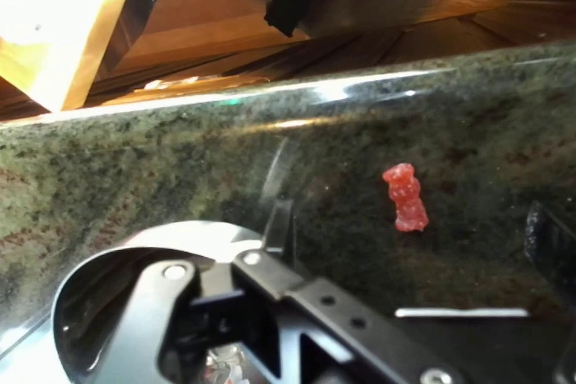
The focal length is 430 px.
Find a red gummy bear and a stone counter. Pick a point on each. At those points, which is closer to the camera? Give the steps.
Red gummy bear: pixel (406, 197), depth ~ 17.9 cm
Stone counter: pixel (94, 194), depth ~ 22.4 cm
Compare the depths: 17.9 < 22.4
Closer to the camera: red gummy bear
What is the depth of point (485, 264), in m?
0.190
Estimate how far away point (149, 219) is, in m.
0.222
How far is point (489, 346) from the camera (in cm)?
8.7
